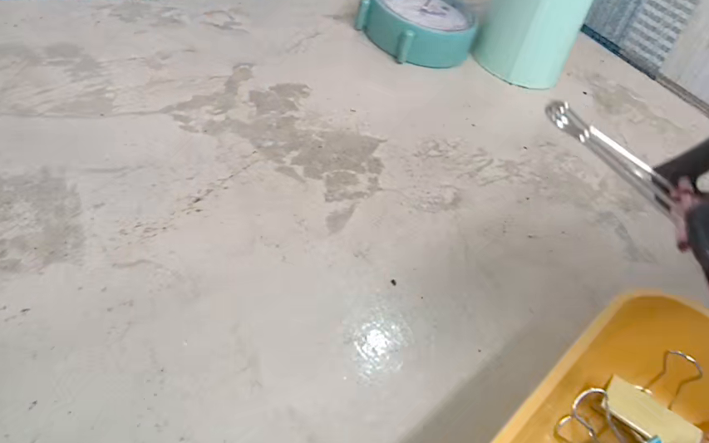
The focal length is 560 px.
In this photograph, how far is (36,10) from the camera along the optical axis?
48.9 centimetres

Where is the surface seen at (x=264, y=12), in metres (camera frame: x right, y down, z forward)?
(-0.092, -0.205, 0.574)

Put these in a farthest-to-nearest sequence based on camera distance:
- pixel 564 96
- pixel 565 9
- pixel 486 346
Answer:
pixel 564 96, pixel 565 9, pixel 486 346

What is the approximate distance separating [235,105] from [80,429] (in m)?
0.257

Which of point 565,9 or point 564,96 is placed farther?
point 564,96

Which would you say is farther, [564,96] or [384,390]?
[564,96]

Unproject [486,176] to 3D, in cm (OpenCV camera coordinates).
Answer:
(11.1, -3.7, 45.9)

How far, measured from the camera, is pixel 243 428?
28.3cm

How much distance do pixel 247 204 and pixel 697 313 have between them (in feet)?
0.918

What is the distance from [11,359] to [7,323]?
20mm

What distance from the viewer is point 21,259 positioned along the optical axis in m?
0.322

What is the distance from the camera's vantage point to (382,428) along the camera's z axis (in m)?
0.295

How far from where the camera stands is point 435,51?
559 mm

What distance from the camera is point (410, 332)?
33.8 cm

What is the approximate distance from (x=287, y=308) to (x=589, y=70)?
0.513 metres

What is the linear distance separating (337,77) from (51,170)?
0.249m

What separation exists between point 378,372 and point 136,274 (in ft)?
0.474

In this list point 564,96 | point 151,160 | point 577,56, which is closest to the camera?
point 151,160

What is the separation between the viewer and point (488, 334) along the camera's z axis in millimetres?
348

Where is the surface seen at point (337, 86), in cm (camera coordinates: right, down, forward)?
(-1.4, -11.9, 50.9)

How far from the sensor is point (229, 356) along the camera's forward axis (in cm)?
30.6

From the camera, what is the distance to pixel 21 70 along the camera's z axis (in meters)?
0.432

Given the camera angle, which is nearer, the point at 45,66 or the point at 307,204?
the point at 307,204
